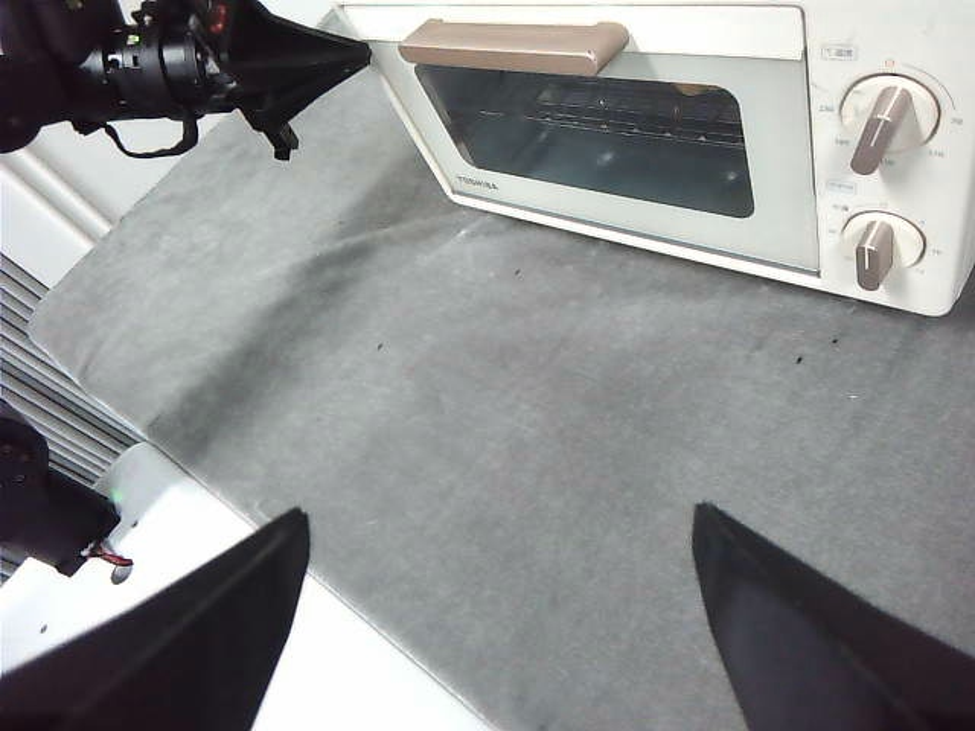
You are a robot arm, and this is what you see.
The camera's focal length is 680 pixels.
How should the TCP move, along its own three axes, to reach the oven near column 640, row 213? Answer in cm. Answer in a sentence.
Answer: Head 8.9 centimetres to the right, 0.3 centimetres up and 33.4 centimetres forward.
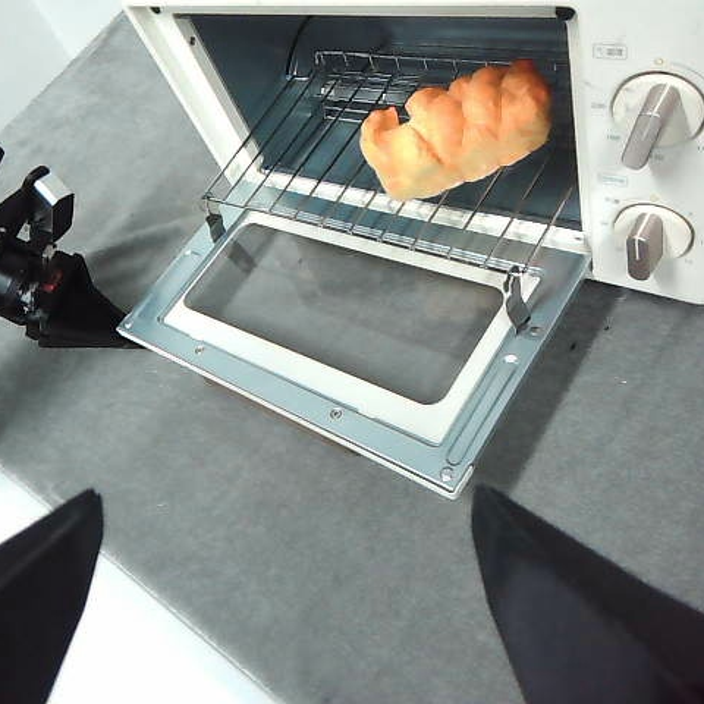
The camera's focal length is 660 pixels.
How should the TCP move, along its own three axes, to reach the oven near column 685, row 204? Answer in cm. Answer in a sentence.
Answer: Head 18.3 centimetres to the right, 2.4 centimetres up and 20.5 centimetres forward.
